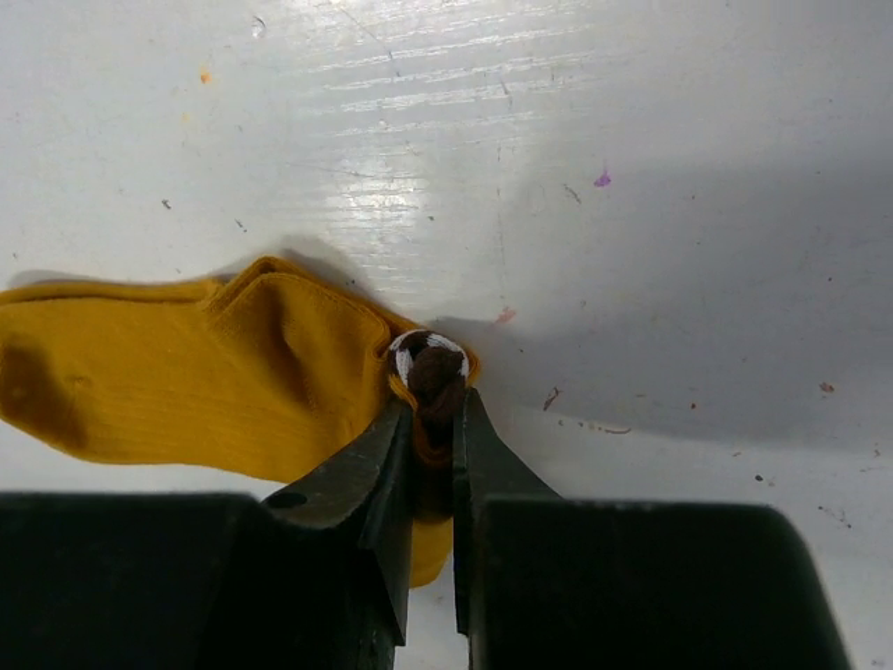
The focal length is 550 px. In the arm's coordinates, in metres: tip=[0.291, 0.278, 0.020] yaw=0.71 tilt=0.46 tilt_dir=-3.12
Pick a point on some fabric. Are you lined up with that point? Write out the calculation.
Fabric: at (253, 373)
Going straight down, the gripper lands at: (450, 380)
Error right in the image ≈ -0.061 m
Error up in the image ≈ -0.006 m
Image right, in the arm's axes = (cos(yaw), sin(yaw)) = (cos(0.71), sin(0.71)) = (0.758, 0.652)
Image up, in the arm's axes = (-sin(yaw), cos(yaw)) = (-0.652, 0.758)
Move = error right × image right + error up × image up = -0.061 × (0.758, 0.652) + (-0.006) × (-0.652, 0.758) = (-0.042, -0.044) m
Target = tip + move = (0.291, 0.278) + (-0.042, -0.044) = (0.249, 0.234) m
Distance to move = √((-0.042)² + (-0.044)²) = 0.061 m
Lined up (within 0.02 m)? 0.061 ≥ 0.02, so no
